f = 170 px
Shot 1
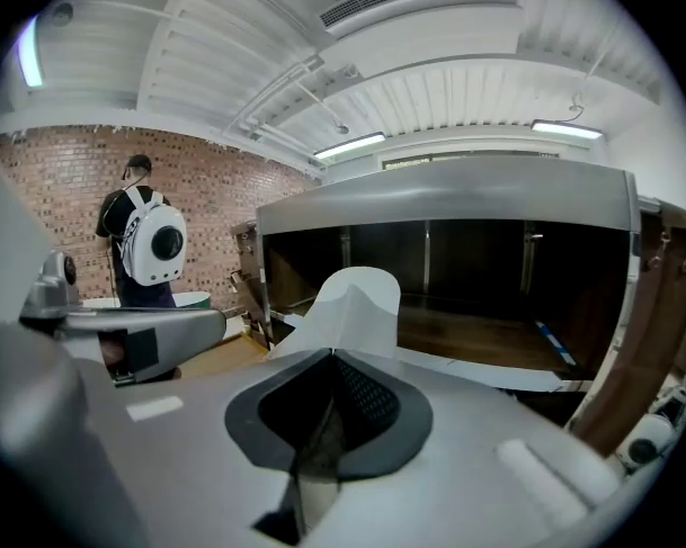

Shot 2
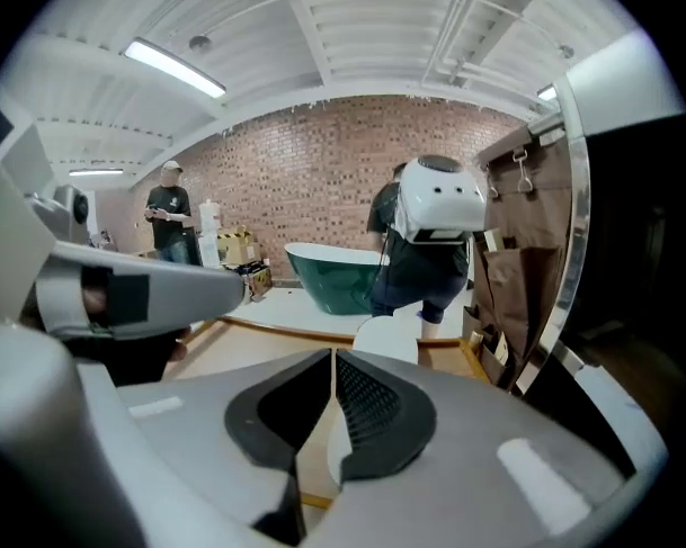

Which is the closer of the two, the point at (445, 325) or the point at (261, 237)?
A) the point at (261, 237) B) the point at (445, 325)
B)
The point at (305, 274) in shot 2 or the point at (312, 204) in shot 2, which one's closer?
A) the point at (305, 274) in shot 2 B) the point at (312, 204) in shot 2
A)
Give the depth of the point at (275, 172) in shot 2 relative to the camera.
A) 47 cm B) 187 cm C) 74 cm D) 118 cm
B)
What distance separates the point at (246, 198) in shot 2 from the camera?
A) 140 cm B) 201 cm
B)
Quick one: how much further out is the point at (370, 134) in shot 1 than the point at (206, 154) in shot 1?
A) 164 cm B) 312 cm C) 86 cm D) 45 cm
D)
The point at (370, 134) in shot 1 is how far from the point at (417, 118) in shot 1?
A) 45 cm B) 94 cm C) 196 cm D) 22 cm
B)
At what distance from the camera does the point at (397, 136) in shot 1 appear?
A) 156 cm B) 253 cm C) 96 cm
B)
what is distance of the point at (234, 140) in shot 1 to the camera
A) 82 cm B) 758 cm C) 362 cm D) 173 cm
D)
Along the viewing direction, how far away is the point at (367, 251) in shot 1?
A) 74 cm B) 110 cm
A)
